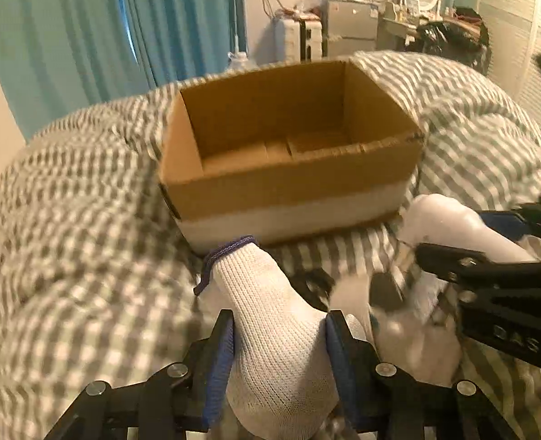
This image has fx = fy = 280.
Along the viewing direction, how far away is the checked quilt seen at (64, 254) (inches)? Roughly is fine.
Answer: 8 in
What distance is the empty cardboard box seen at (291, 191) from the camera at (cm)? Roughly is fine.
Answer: 21 cm
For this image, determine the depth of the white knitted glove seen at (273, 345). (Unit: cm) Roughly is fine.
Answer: 10 cm
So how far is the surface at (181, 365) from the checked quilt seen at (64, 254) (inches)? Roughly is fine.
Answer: 7 in
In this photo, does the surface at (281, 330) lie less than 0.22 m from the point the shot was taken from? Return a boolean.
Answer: true
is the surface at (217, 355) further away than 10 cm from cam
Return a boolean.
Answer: false
